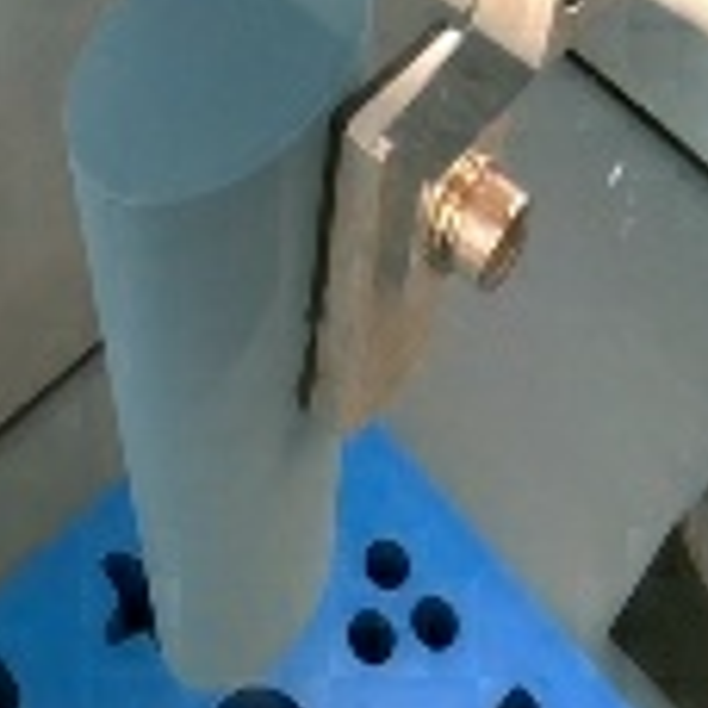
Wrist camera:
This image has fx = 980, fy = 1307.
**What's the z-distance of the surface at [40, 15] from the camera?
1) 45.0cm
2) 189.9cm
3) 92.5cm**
1

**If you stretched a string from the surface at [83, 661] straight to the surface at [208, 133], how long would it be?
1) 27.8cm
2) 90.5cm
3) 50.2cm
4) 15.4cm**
1

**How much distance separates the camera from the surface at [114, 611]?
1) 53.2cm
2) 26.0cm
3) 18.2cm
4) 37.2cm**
4

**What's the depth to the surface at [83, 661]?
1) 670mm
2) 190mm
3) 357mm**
3

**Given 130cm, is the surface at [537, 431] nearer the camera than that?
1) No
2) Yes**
2

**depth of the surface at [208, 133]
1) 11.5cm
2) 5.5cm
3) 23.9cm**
1

